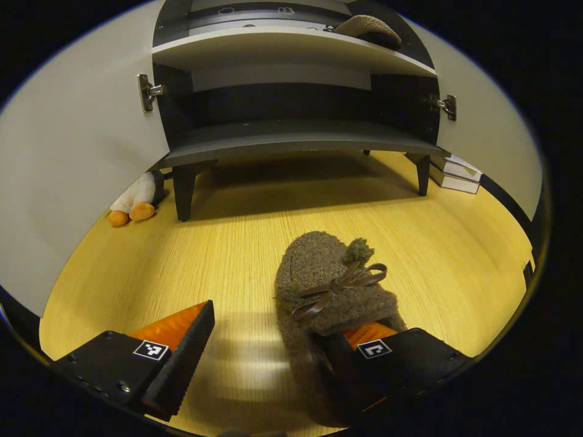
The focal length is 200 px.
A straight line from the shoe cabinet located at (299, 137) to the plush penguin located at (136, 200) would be 31.1 cm long.
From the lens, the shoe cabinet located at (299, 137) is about 23.7 cm away.
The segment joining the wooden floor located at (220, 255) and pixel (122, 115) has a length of 21.0 cm.
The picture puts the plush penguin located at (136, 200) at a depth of 27.5 cm.
